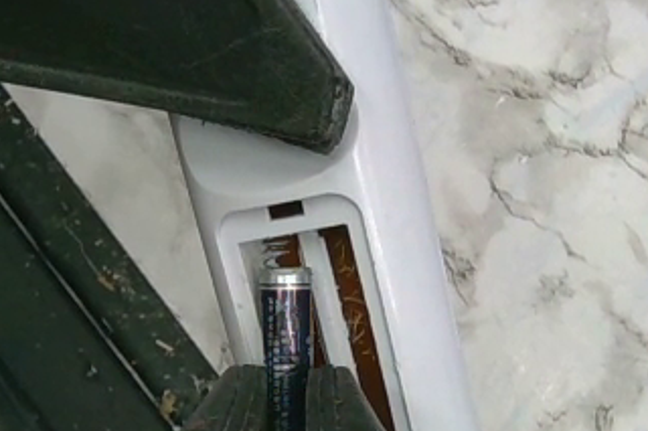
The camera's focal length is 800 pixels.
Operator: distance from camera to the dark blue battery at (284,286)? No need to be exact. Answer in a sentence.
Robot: The distance between the lens and the dark blue battery is 15cm.
